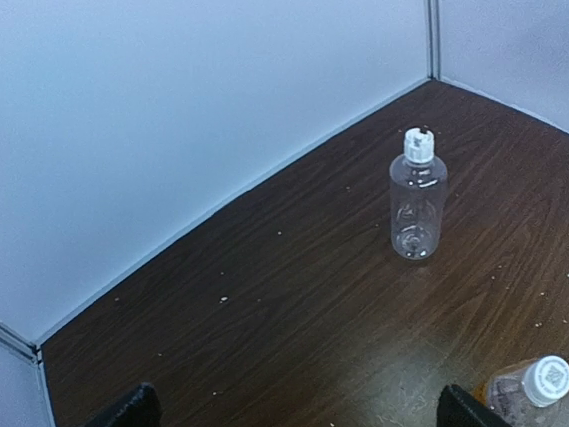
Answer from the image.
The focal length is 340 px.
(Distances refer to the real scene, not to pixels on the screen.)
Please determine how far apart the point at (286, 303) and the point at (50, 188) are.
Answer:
Best guess: 403 millimeters.
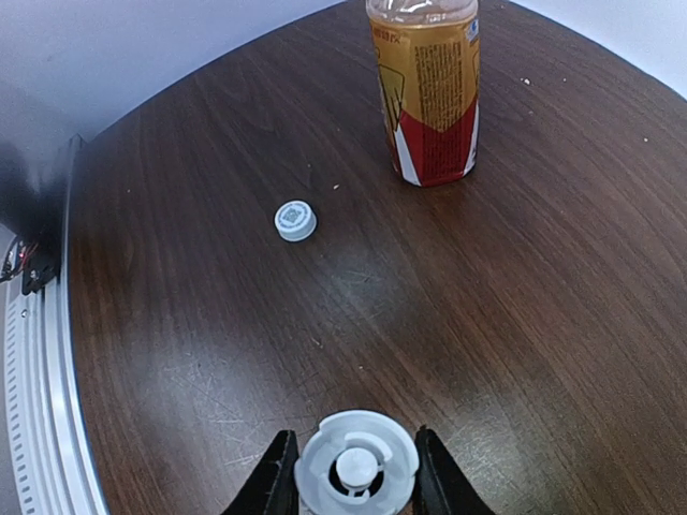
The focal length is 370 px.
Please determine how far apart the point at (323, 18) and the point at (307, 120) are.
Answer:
Best guess: 267 millimeters.
